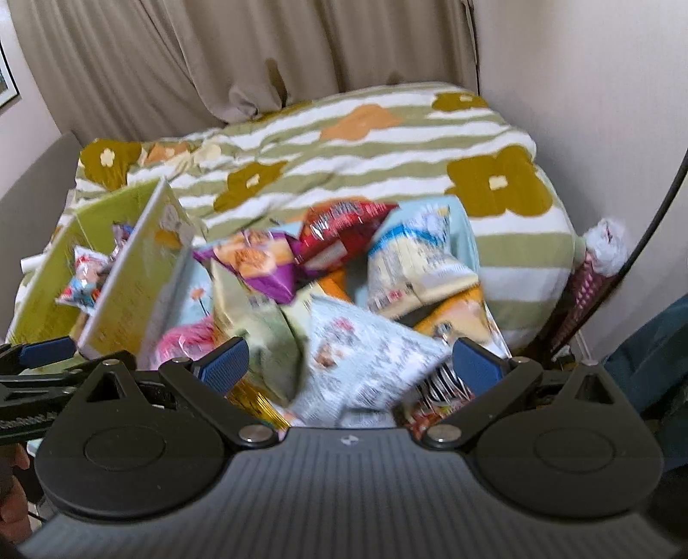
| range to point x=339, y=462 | 50 millimeters. |
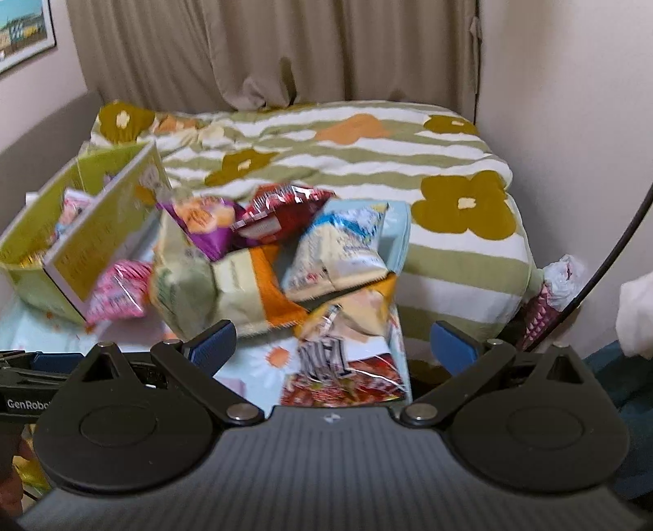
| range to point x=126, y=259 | 402 millimeters. |
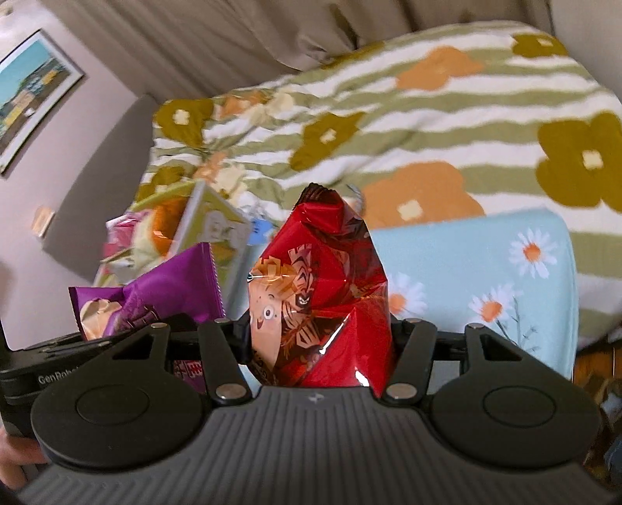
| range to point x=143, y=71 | 1233 millimeters. |
